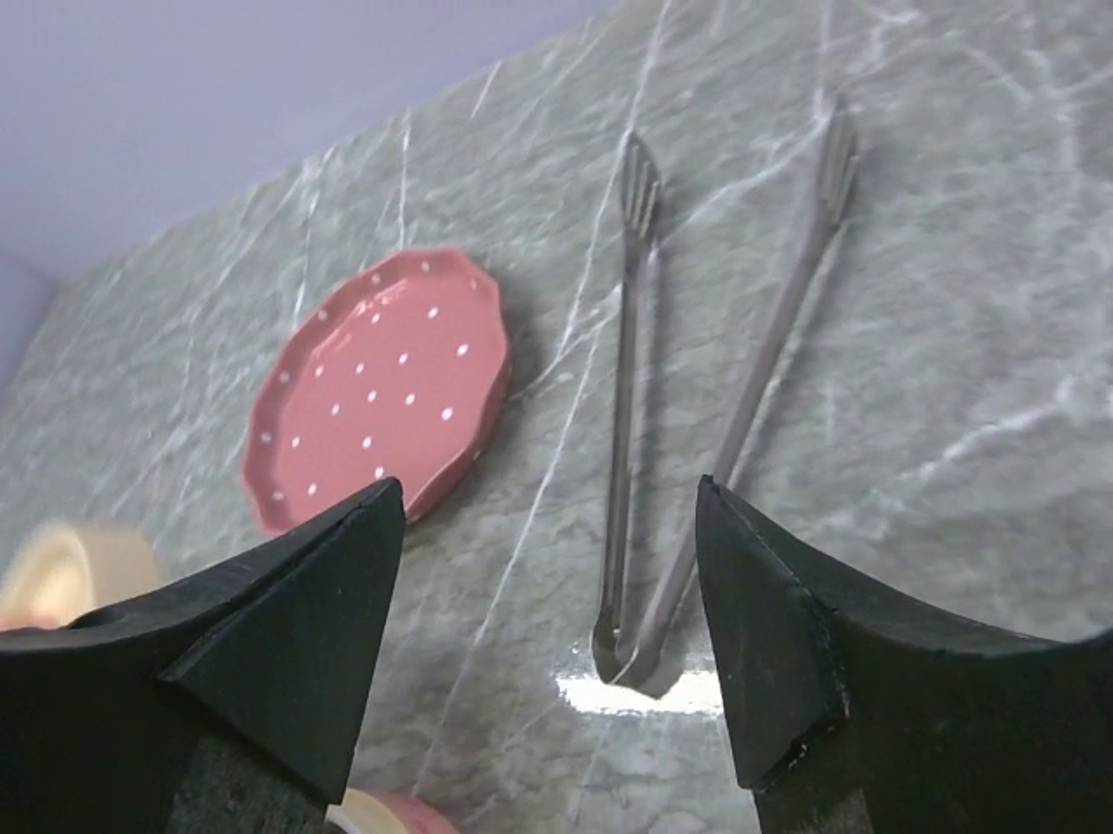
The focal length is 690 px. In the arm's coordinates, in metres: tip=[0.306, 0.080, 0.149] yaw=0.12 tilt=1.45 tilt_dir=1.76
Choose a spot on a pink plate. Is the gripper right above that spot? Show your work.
Pink plate: pixel (388, 383)
Going straight down, the gripper lands at: (748, 637)
Error right in the picture ≈ -0.190 m
Error up in the picture ≈ 0.166 m
Picture right, in the arm's axes = (cos(yaw), sin(yaw)) = (cos(0.12), sin(0.12)) = (0.993, 0.120)
Picture up, in the arm's axes = (-sin(yaw), cos(yaw)) = (-0.120, 0.993)
Move = error right · picture right + error up · picture up = -0.190 · (0.993, 0.120) + 0.166 · (-0.120, 0.993) = (-0.209, 0.142) m
Goal = tip + move = (0.306, 0.080) + (-0.209, 0.142) = (0.097, 0.222) m
Length of the move = √((-0.209)² + 0.142²) = 0.253 m
Lined up (within 0.02 m)? 0.253 ≥ 0.02, so no
